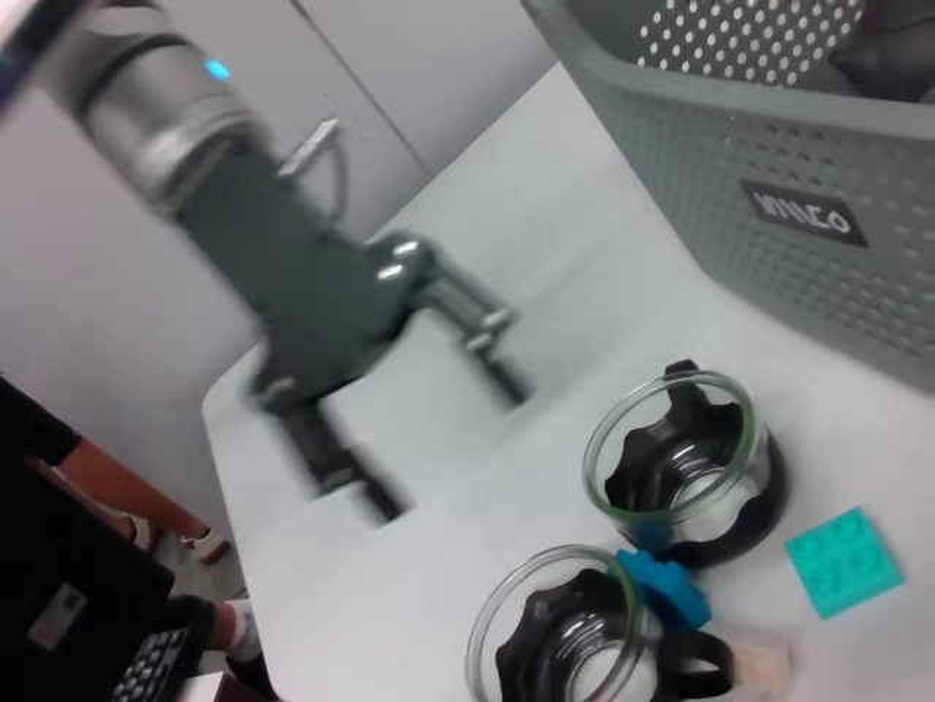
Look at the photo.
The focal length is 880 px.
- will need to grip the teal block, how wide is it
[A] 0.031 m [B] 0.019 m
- [A]
